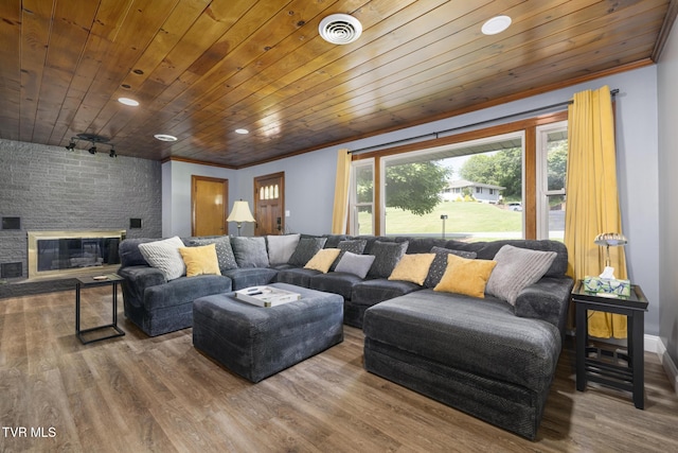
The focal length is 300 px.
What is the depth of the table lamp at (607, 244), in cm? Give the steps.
Edges: (610, 232), (610, 279)
True size ~ 32.5 cm
Apparent size = 279 - 232 = 47 px
Distance = focal length * true size / apparent size = 300 * 32.5 / 47 = 207.4 cm
